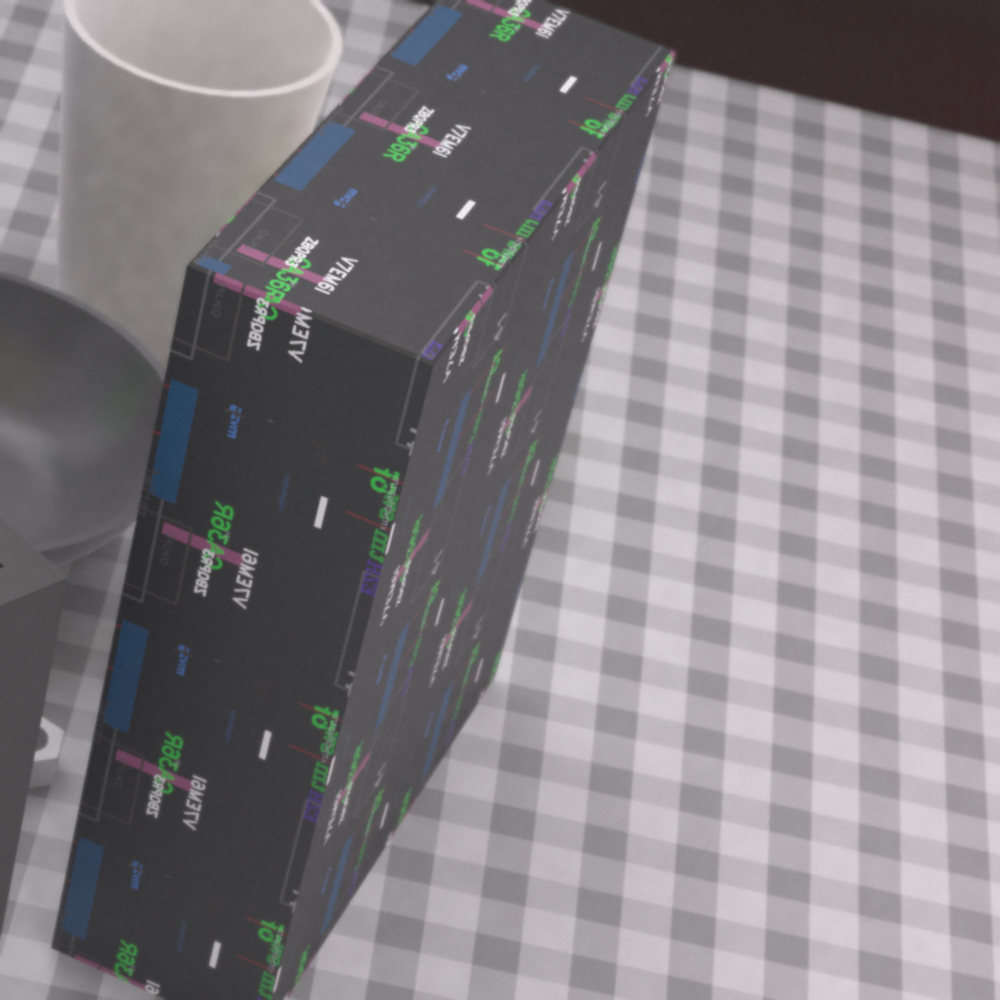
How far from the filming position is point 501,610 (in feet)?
3.201

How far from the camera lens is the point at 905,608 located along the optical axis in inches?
42.80

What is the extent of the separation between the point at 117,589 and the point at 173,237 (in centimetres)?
12.3

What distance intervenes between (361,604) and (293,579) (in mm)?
17

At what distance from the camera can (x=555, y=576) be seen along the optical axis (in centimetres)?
106.0

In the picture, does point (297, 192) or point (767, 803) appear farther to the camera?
point (767, 803)

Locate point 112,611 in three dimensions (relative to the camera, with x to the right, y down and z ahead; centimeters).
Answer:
(-11.3, 3.3, 100.1)

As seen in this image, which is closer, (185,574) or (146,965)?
(185,574)

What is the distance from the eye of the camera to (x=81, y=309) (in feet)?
3.448

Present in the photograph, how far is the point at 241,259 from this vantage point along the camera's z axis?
0.766m

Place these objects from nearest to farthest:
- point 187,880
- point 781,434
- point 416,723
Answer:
1. point 187,880
2. point 416,723
3. point 781,434

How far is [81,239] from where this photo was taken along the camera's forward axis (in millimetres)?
1083

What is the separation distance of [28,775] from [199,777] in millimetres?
73

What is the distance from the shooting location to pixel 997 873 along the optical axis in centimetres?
99.5

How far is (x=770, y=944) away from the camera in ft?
3.117

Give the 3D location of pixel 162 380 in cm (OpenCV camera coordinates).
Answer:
(-10.1, -3.6, 103.0)

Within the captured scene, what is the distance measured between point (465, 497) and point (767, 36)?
2.062ft
